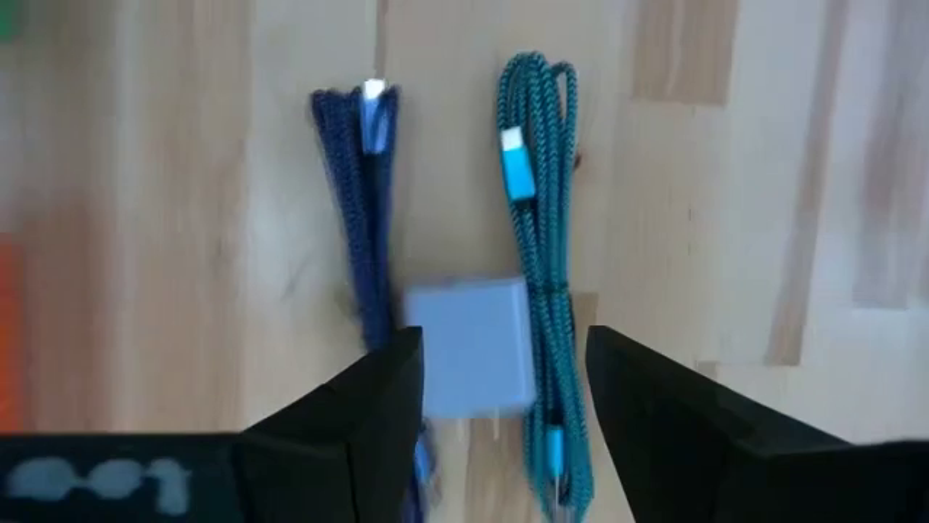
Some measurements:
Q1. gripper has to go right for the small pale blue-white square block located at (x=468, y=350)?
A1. No.

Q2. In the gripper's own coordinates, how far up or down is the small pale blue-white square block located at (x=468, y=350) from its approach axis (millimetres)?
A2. down 24

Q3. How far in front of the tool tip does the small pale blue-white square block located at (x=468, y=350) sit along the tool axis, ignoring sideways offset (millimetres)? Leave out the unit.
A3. 41

